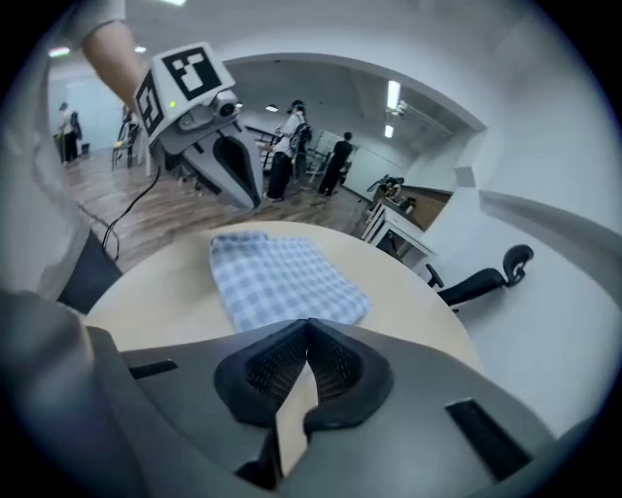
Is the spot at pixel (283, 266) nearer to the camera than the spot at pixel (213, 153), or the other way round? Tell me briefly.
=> The spot at pixel (213, 153) is in front.
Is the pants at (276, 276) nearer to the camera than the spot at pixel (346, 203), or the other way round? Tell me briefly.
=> The pants at (276, 276) is in front.
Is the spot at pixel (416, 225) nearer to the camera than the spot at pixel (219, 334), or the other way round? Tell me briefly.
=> The spot at pixel (219, 334) is in front.
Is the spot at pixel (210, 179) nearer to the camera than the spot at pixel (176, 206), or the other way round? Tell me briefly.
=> The spot at pixel (210, 179) is in front.
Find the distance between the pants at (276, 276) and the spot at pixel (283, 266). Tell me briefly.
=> I'd say 3.2cm.
